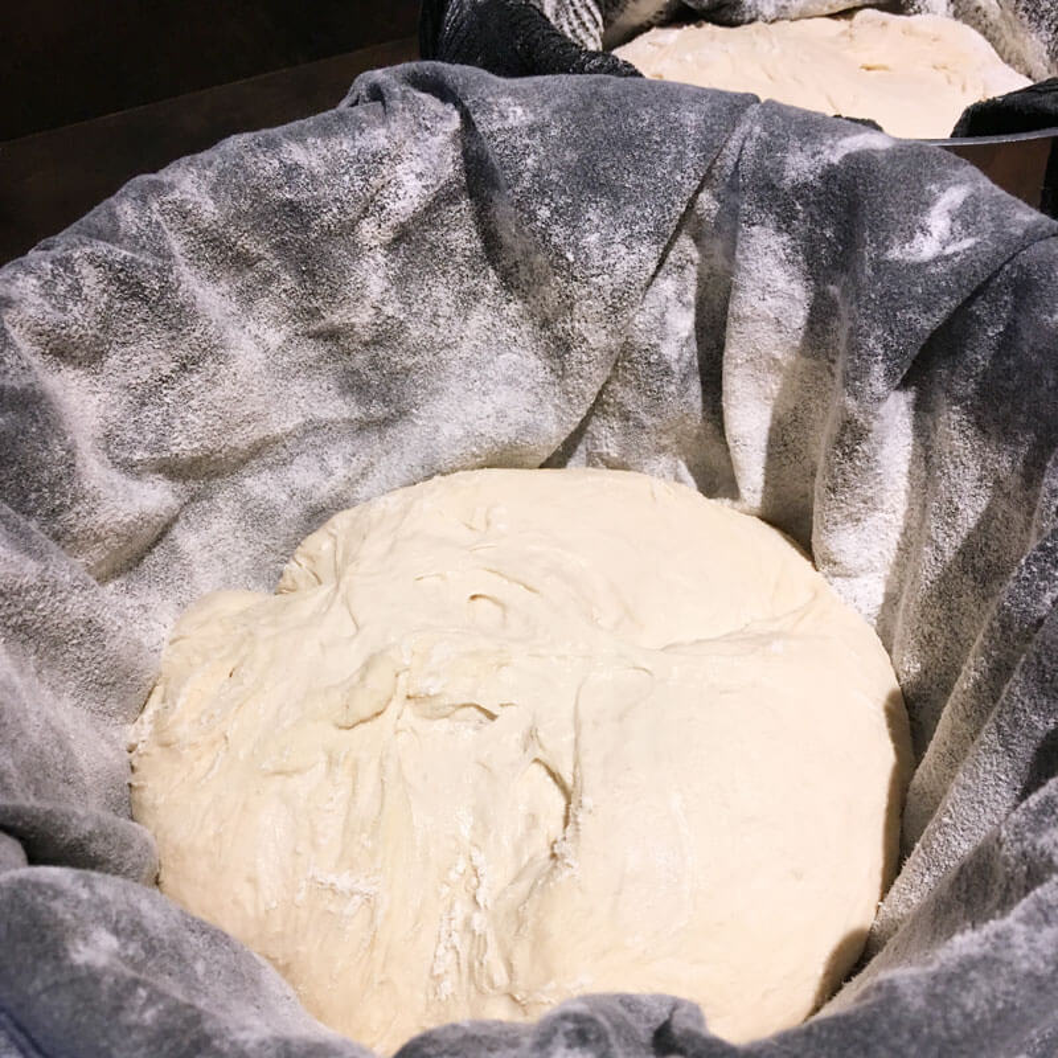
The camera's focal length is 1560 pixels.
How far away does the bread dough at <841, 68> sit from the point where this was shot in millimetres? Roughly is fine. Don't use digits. Five hundred ninety-two millimetres
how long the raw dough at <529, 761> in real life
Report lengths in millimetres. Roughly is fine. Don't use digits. One hundred eighty-four millimetres
